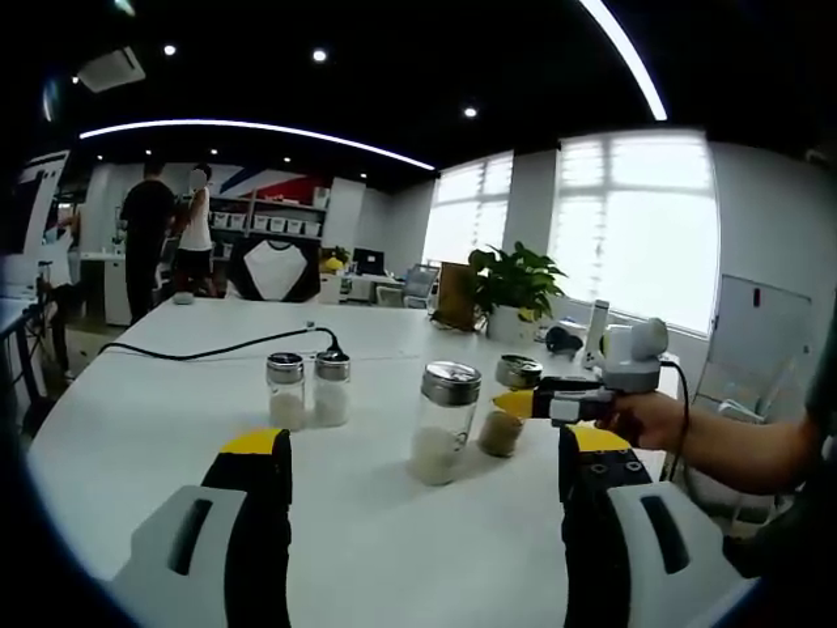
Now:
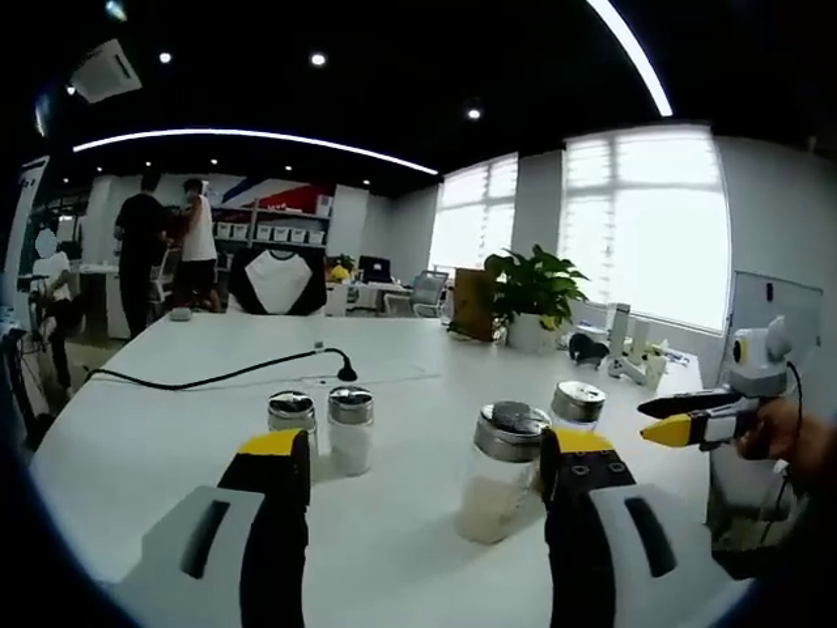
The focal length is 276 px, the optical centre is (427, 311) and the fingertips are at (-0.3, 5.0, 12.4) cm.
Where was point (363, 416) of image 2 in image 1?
[342, 374]
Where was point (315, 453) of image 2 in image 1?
[301, 409]
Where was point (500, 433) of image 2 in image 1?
[440, 381]
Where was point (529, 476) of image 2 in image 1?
[473, 428]
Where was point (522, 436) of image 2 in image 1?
[455, 383]
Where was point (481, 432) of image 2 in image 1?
[426, 383]
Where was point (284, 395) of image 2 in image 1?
[278, 355]
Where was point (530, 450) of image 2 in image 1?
[462, 397]
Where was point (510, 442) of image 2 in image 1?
[447, 387]
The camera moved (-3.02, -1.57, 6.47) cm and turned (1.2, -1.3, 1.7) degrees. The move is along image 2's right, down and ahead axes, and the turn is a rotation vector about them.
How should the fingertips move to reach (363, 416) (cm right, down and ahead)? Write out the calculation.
In image 1: (342, 374)
Lens distortion: too large to triangulate
Depth ≈ 23.6 cm
Right of the camera ≈ -5.9 cm
Down from the camera ≈ 9.7 cm
From the fingertips = (right, down, depth) − fingertips = (-5.9, 9.7, 23.6) − (-0.3, 5.0, 12.4) = (-5.6, 4.7, 11.2) cm
If I closed now, would that point be between the fingertips? no
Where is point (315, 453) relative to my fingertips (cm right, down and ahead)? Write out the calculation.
In image 1: (301, 409)
Lens distortion: too large to triangulate
Depth ≈ 21.9 cm
Right of the camera ≈ -10.6 cm
Down from the camera ≈ 13.4 cm
From the fingertips = (right, down, depth) − fingertips = (-10.6, 13.4, 21.9) − (-0.3, 5.0, 12.4) = (-10.3, 8.4, 9.5) cm
If I closed now, would that point be between the fingertips? no
